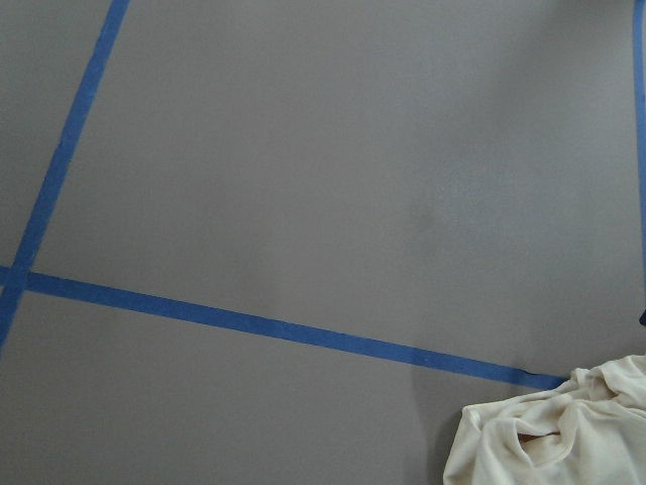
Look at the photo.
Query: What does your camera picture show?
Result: It shows a grey surface marked with blue lines, with some rumpled off-white fabric in the lower right corner.
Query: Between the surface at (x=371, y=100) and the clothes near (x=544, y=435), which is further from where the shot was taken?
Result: The surface at (x=371, y=100).
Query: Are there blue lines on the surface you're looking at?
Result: Yes, there are.
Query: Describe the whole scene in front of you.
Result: I see a flat, plain grey surface crossed by blue stripes that look like tape. A crumpled, cream-coloured piece of fabric lies in the bottom right corner, covering the end of one stripe. A small part of something dark just shows at the right edge, and most of the surface is empty.
